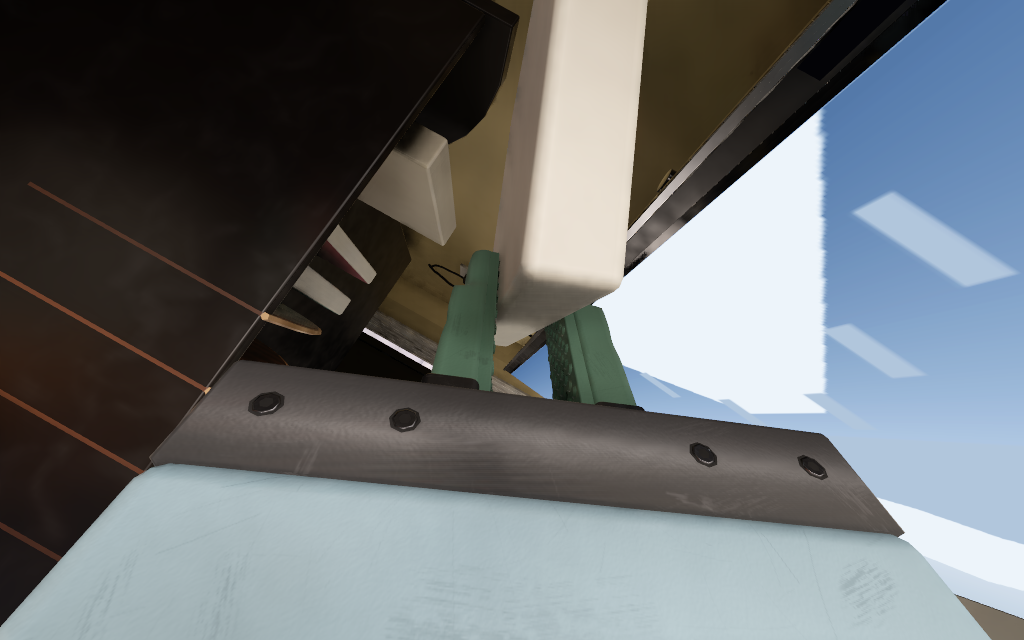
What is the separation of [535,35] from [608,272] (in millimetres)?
102

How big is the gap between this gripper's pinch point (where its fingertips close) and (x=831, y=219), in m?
0.137

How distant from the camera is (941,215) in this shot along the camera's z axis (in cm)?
13.7

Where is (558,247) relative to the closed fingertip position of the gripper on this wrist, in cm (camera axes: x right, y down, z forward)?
(0.5, 0.4, -8.4)

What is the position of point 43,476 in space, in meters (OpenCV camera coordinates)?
(-0.219, 0.073, 0.174)

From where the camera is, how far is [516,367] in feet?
2.780

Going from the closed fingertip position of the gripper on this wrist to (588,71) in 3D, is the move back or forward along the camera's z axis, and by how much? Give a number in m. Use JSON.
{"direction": "back", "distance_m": 0.079}

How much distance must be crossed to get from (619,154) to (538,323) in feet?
0.204

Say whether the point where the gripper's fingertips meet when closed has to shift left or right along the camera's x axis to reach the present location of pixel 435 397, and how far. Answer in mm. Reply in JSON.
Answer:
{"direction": "left", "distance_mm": 17}

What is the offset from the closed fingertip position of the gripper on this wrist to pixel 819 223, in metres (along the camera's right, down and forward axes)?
(0.133, -0.026, 0.014)

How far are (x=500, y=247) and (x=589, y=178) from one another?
0.087m

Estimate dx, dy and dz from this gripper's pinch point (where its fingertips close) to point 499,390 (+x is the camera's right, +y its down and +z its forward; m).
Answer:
(-0.057, 0.318, 1.446)

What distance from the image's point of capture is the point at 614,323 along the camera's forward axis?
0.368 meters

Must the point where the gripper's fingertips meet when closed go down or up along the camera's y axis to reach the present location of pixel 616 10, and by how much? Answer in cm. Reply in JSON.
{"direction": "up", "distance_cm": 4.6}

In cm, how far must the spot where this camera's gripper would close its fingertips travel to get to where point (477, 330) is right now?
5.6

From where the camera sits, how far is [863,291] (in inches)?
7.12

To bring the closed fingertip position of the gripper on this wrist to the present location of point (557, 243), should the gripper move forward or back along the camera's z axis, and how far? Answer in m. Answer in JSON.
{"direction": "back", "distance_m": 0.084}

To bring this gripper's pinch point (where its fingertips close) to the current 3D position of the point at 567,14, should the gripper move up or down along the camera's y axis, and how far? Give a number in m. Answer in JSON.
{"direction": "up", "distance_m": 0.044}

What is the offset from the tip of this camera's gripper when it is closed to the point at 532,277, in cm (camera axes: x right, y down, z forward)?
(0.0, 0.9, -8.3)

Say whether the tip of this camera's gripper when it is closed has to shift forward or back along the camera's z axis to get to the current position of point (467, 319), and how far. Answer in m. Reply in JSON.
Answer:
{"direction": "back", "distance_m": 0.047}
